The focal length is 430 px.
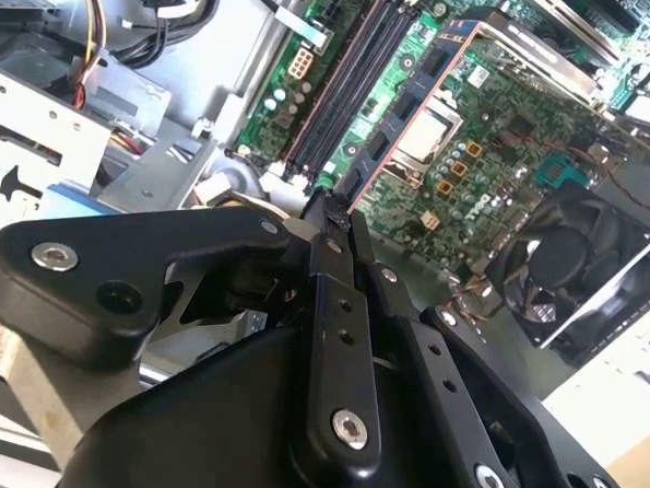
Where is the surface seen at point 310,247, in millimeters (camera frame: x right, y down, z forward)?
(-4, 1, 121)

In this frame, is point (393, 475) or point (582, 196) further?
point (582, 196)

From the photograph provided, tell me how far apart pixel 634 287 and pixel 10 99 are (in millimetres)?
327

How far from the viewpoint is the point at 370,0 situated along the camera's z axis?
290mm

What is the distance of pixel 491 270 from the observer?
339 millimetres

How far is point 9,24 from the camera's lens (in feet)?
0.794

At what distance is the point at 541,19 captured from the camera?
30.4cm

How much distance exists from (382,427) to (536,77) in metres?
0.260

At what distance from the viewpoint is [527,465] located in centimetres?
8.4

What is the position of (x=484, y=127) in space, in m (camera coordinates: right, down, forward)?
(0.125, -0.092, 0.340)

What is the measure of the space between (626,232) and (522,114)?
13.0 centimetres

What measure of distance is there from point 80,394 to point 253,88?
0.300m

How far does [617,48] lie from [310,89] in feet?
0.733

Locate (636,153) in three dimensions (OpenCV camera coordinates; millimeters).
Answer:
(219, -63, 304)

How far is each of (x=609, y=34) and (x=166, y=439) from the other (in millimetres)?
377

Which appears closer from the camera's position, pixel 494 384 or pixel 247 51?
pixel 494 384

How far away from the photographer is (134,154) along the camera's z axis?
0.253 metres

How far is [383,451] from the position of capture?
7.0 cm

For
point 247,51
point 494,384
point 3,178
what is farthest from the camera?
point 247,51

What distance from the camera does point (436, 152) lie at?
1.122 feet

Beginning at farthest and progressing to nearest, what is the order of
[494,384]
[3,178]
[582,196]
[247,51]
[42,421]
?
1. [247,51]
2. [582,196]
3. [3,178]
4. [494,384]
5. [42,421]

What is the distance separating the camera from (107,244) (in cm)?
7.7

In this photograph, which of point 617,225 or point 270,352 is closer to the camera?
point 270,352
